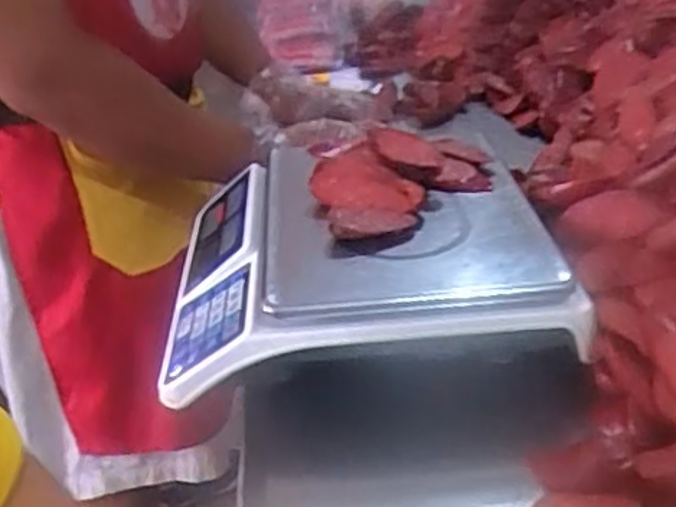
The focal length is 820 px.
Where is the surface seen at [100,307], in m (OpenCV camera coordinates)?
(-0.283, 0.064, 0.967)

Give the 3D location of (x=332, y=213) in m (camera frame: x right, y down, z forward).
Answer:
(-0.005, -0.032, 0.673)

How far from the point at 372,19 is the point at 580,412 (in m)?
1.232

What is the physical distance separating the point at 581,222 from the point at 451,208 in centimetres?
10.9

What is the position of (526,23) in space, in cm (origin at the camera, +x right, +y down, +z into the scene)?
(28.6, -34.8, 125.7)

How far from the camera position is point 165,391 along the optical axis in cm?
62.1

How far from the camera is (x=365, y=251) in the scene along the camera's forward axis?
643mm

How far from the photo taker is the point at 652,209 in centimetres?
66.2

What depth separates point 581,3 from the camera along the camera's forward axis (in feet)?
3.857

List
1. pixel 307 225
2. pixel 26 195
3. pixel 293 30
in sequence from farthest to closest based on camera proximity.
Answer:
pixel 293 30 > pixel 26 195 > pixel 307 225

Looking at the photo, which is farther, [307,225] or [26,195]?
[26,195]

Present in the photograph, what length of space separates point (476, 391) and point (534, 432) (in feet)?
0.177

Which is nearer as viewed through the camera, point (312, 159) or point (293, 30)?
point (312, 159)

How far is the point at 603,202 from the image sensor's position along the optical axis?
68.7 cm

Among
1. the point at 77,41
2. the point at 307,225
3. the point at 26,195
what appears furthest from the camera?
the point at 26,195

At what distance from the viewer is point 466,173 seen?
2.469 feet

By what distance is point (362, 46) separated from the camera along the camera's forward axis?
59.53 inches

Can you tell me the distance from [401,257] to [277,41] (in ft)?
3.158

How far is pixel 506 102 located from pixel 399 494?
2.317 feet

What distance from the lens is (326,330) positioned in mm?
594

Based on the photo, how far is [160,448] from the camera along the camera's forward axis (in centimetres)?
104.2

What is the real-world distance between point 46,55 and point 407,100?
0.602m

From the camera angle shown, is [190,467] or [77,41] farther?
[190,467]
